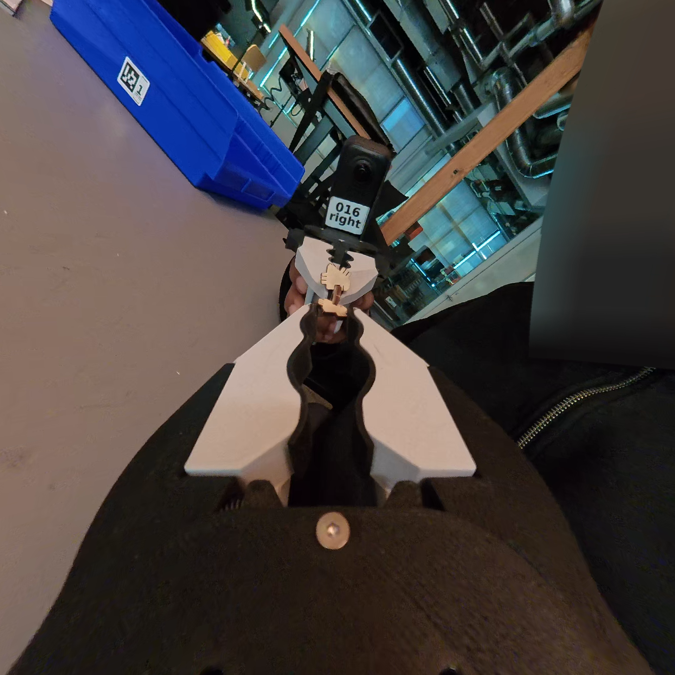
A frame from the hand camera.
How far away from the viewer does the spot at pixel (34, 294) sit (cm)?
13.7 cm
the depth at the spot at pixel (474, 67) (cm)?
350.0 cm
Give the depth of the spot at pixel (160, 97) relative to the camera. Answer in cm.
33.2 cm
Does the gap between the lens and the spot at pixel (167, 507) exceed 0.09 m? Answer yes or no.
no
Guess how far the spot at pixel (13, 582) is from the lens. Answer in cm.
8.3 cm
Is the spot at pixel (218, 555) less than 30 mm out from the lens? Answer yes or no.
no
